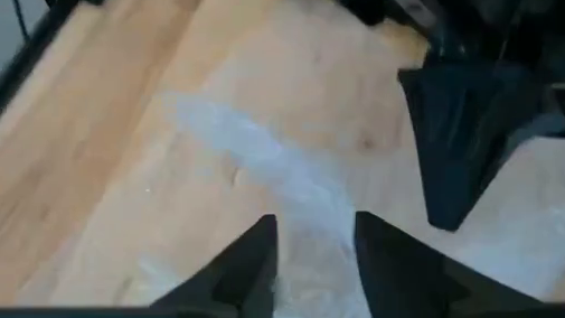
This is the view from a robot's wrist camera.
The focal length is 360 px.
If I'm looking through this camera, how far away is point 104,155?
A) 6.2 inches B) 10.9 inches
B)
In terms of depth, which comes first from the camera: point 525,5 or point 255,259?
A) point 255,259 B) point 525,5
A)
distance from camera to point 8,188?
A) 19.1 inches B) 10.0 inches
B)
Give me the range from the camera to point 25,47.
A) 11.9 inches B) 5.5 inches C) 2.6 inches D) 25.4 inches
A)
